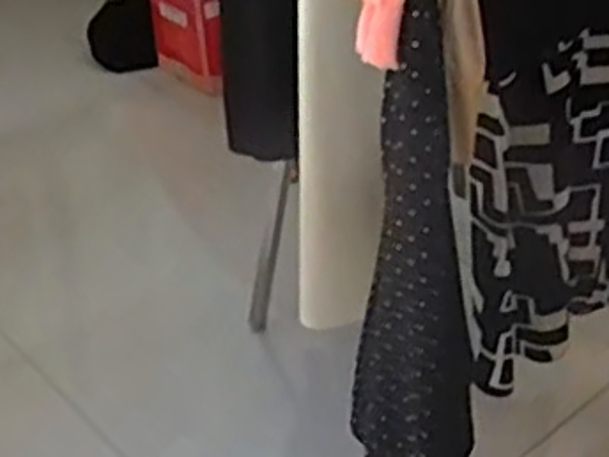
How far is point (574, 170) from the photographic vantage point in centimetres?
154.5

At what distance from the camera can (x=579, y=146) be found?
152.0 centimetres

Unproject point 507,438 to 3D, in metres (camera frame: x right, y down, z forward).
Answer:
(0.387, 0.394, 1.961)

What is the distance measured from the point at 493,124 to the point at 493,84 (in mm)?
64

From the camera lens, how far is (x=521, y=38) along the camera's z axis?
133.3cm

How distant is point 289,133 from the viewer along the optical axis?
1.563 metres

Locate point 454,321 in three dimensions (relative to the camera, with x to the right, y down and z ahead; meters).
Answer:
(0.221, 0.134, 1.506)

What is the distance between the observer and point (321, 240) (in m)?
1.650

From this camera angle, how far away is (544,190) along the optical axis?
4.936ft

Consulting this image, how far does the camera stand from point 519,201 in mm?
1495

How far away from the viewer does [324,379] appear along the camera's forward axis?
8.336 feet

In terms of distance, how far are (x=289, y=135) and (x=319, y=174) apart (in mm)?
75

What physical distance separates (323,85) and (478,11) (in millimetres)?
311

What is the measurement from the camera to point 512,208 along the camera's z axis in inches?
58.63

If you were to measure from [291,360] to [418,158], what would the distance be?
5.819 ft

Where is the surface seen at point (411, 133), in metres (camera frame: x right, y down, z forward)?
(0.083, -0.073, 0.782)
